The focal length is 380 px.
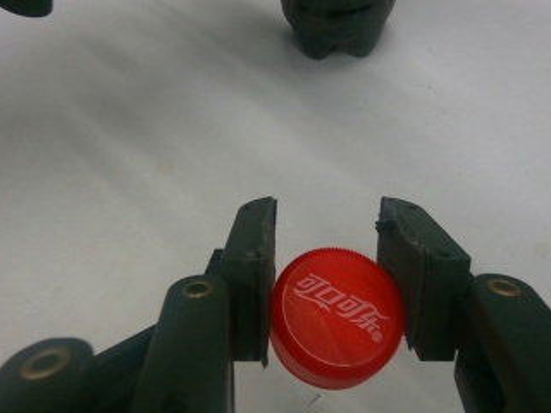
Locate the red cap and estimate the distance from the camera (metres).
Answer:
(336, 315), 0.069 metres

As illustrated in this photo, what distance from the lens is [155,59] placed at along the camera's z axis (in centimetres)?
23.4

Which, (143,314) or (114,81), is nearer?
(143,314)

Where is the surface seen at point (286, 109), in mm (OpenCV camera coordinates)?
(6, -53, 202)

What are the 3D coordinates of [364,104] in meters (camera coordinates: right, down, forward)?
(0.047, -0.054, 0.196)

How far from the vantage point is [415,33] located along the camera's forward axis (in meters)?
0.212

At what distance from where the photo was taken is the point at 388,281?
7.5 cm

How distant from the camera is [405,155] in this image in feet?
0.589

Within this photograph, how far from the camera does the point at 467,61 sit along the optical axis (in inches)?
7.78

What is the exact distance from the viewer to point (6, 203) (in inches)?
7.99

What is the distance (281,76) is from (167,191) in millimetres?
91

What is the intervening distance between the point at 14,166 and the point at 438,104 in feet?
0.760

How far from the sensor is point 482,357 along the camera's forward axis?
58 millimetres

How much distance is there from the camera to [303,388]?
143 millimetres

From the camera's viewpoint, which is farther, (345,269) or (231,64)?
(231,64)

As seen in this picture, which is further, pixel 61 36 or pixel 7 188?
pixel 61 36

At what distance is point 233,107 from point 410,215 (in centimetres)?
14.8

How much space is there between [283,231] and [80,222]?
103 millimetres
